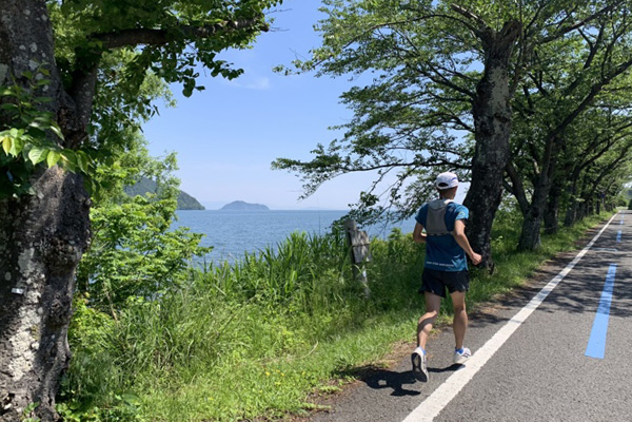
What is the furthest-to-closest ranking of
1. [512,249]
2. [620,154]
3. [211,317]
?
[620,154] → [512,249] → [211,317]

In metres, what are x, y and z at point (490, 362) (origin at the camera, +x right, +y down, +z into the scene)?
(1.89, 1.64, 4.65)

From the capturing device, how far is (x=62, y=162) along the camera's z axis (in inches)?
99.3

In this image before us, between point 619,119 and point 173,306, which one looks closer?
point 173,306

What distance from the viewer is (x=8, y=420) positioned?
119 inches

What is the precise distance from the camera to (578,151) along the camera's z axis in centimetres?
1884

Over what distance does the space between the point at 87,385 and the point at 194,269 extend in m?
3.01

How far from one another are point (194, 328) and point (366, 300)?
3.16 metres

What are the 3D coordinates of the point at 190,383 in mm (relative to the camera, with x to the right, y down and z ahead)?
(-1237, 1692, 4207)

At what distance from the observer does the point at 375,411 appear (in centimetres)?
360

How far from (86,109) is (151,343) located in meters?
2.41

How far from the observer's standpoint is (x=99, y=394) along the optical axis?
3629 mm

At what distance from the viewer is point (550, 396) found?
3852 mm

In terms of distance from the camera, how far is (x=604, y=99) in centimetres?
1559

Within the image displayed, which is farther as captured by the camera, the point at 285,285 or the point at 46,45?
the point at 285,285

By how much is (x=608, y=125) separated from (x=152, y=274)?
19.7m

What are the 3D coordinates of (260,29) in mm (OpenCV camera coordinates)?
(-717, -2356, 5551)

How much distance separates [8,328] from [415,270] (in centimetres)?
732

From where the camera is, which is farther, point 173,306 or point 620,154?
point 620,154

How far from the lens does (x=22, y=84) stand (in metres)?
2.99

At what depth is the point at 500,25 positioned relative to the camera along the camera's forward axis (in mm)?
9602

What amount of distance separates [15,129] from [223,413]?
8.29 feet

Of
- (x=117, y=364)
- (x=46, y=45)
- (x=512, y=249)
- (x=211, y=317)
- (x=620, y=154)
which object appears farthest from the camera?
(x=620, y=154)
